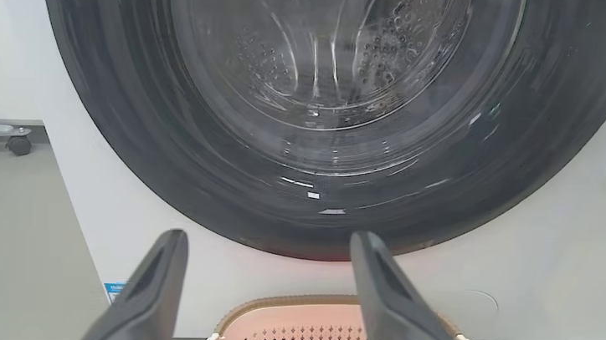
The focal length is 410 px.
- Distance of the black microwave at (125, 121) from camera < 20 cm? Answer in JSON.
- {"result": null}
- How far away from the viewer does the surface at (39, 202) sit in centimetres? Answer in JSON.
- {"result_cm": 89}
